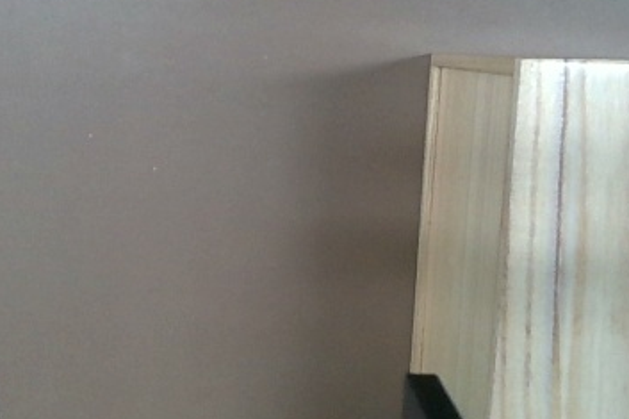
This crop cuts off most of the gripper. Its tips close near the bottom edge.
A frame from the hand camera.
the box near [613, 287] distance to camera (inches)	17.1
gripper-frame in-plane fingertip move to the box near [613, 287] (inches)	9.6 right, then 1.9 down
